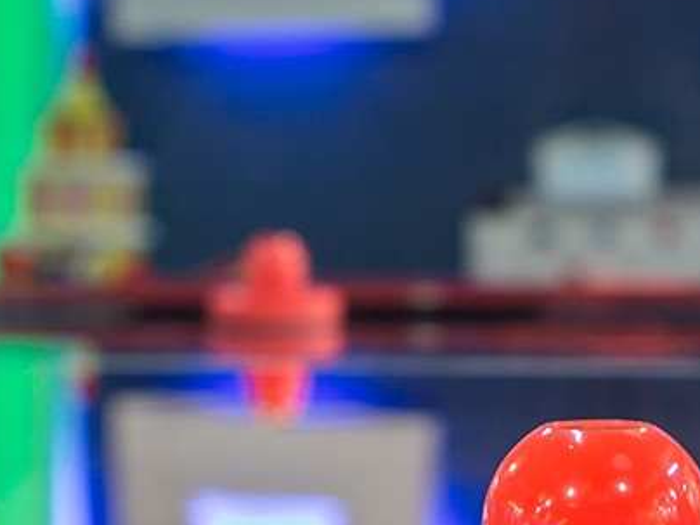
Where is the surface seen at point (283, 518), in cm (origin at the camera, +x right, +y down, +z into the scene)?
(-3, 10, 89)

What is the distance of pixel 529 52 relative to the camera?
5.46 metres

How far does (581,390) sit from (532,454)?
4.06 feet

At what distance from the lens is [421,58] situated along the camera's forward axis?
5.51m

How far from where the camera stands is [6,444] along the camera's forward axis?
48.1 inches

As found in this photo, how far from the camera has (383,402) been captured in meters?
1.50

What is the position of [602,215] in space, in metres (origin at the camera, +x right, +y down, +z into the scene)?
(0.60, -0.11, 5.33)

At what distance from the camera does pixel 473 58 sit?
5.48 metres

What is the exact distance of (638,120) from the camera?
17.7 ft

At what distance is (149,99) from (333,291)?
2.84 metres

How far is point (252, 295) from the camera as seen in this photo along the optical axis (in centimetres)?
254

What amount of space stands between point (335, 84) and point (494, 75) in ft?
1.31

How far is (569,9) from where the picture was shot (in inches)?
214

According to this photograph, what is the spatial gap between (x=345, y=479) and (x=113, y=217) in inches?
141

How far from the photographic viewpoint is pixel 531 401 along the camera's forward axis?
155 centimetres

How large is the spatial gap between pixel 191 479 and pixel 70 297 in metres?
1.97

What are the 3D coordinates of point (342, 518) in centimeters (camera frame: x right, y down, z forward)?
(0, 10, 90)
